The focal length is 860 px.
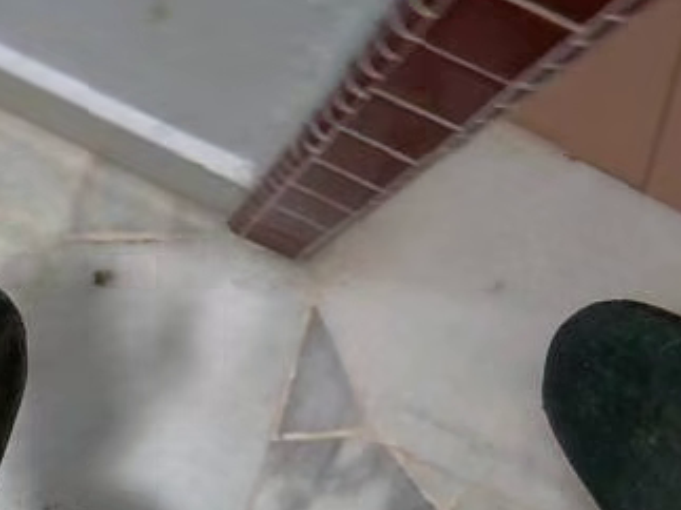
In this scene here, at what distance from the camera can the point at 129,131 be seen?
0.618 metres

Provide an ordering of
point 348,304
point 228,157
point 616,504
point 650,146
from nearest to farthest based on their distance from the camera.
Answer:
point 616,504
point 228,157
point 348,304
point 650,146

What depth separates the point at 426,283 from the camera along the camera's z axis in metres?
0.750

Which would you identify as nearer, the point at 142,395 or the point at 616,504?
the point at 616,504

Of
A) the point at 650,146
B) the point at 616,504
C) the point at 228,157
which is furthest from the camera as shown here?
the point at 650,146

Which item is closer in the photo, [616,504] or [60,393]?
[616,504]

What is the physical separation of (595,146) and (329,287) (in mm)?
303

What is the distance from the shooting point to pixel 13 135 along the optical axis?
26.22 inches

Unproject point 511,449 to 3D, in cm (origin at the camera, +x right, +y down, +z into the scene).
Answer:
(14.1, 16.5, 74.1)

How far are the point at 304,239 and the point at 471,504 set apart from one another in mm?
262

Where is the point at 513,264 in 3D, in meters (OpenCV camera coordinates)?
(0.150, 0.009, 0.781)

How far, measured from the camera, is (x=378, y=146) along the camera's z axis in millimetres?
460

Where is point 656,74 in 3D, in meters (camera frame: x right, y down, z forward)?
(0.306, -0.176, 0.881)

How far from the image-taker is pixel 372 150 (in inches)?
18.42

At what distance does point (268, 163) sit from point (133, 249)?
16.2 centimetres

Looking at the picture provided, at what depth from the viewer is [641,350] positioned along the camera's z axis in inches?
3.57

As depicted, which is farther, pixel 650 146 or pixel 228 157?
pixel 650 146

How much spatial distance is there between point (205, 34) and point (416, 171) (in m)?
0.139

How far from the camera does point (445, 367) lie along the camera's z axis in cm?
73.9

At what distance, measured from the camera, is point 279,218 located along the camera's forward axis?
2.075 ft

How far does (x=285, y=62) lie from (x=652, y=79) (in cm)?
53.2

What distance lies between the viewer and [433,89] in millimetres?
391

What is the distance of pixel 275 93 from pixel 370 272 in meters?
0.264
